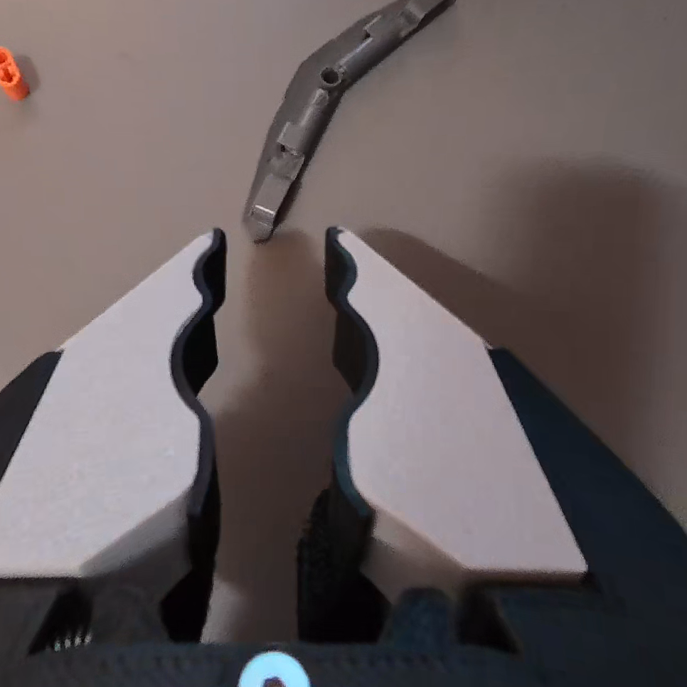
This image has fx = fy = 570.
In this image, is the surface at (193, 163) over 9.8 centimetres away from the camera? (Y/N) Y.
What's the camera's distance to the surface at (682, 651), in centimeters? 6.3
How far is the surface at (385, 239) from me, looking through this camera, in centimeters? 17.7
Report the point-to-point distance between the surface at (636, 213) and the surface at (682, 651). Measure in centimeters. 15.5
